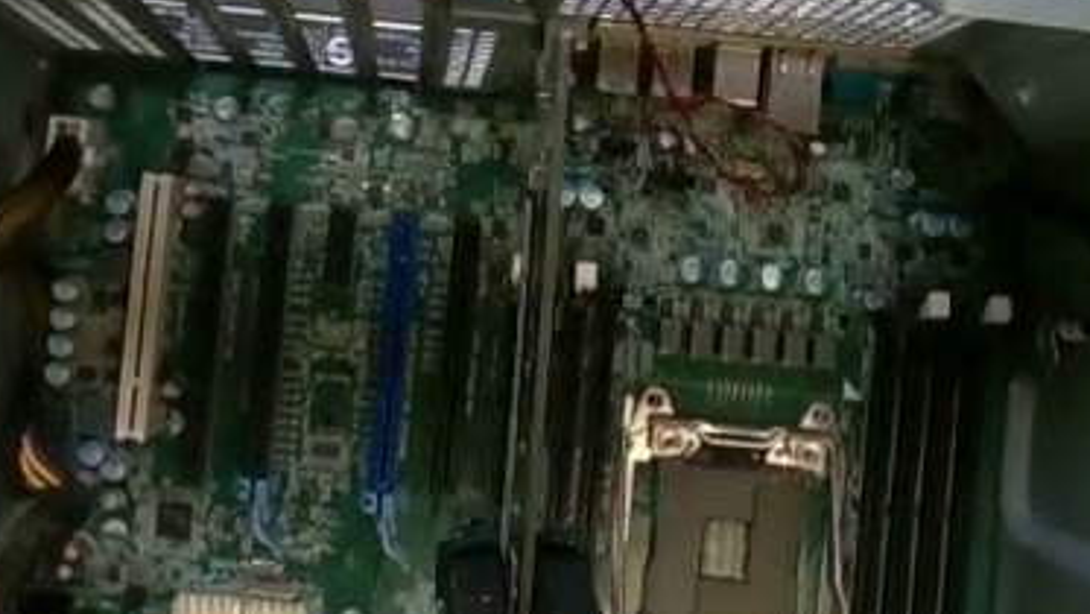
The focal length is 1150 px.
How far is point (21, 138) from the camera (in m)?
0.364
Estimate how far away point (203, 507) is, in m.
0.380
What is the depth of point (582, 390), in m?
0.379
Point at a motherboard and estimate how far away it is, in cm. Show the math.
Position in the image: (290, 311)
Edge pixels: (39, 398), (866, 402)
Size in the image = √((866 - 39)² + (402 - 398)²) = 827 px
Real size ≈ 27.4 cm
Distance from the camera = focal length · real size / size in the image = 1150 · 27.4 / 827 = 38.1 cm
